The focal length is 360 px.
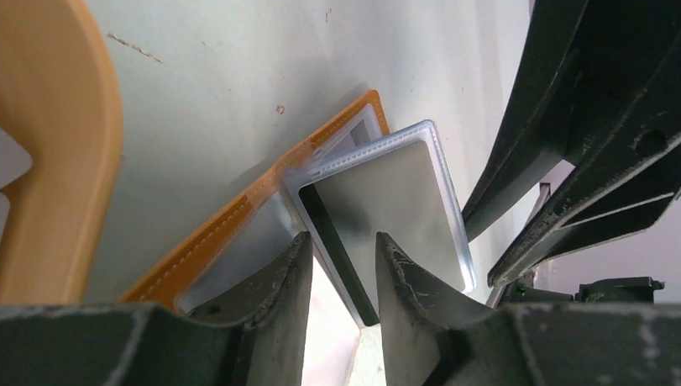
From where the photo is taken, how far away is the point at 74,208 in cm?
6.5

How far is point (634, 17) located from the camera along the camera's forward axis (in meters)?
0.123

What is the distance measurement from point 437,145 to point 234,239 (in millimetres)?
87

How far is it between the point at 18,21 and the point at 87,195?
37 millimetres

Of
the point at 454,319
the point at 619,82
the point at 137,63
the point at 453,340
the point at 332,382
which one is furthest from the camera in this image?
the point at 332,382

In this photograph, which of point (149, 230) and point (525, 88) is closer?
point (149, 230)

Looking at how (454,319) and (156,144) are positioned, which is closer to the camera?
(454,319)

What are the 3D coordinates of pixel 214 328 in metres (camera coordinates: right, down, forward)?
(-0.015, 0.016, 0.043)

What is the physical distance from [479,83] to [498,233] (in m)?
0.170

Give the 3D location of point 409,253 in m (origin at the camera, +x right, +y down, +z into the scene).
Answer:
(0.031, 0.027, 0.159)

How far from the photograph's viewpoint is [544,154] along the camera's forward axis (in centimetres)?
16.8

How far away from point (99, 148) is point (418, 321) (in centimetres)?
6.3

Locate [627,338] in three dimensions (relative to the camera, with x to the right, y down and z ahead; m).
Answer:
(0.025, 0.013, 0.031)

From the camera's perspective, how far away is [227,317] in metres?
0.067

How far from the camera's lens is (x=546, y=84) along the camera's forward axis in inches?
5.58

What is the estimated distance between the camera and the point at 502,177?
0.521 ft

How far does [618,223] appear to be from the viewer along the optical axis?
0.530ft

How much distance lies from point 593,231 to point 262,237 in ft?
0.491

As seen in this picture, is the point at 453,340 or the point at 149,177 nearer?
the point at 453,340

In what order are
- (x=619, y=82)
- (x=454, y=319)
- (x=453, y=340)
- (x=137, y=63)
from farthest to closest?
(x=619, y=82) > (x=137, y=63) > (x=454, y=319) > (x=453, y=340)

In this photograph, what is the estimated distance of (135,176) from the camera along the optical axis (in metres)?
0.108

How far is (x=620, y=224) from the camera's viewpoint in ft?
0.529

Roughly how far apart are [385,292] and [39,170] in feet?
0.312
